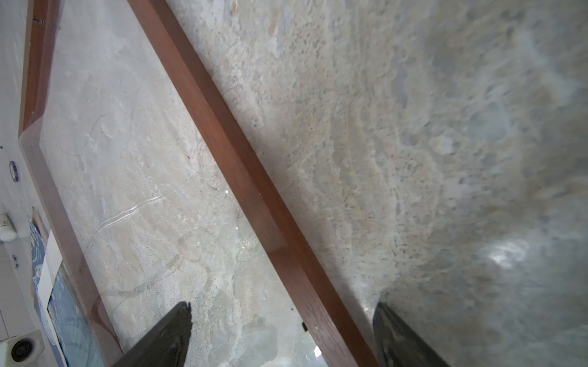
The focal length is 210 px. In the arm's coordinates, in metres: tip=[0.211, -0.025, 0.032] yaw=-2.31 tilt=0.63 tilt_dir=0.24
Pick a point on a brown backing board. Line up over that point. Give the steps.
Brown backing board: at (333, 330)
Where the gripper would land: (296, 297)
Gap right in the image ≈ 0.020 m
Gap up in the image ≈ -0.010 m
Image right, in the arm's axes = (cos(yaw), sin(yaw)) = (cos(-2.31), sin(-2.31)) = (-0.674, -0.739)
Image up, in the arm's axes = (-sin(yaw), cos(yaw)) = (0.739, -0.674)
Move = gap right × image right + gap up × image up = 0.020 × (-0.674, -0.739) + (-0.010) × (0.739, -0.674) = (-0.021, -0.008) m
Goal = tip + move = (0.211, -0.025) + (-0.021, -0.008) = (0.190, -0.033) m
Length of the move = √((-0.021)² + (-0.008)²) = 0.022 m
Lined up before the move (within 0.02 m)? 0.022 ≥ 0.02, so no
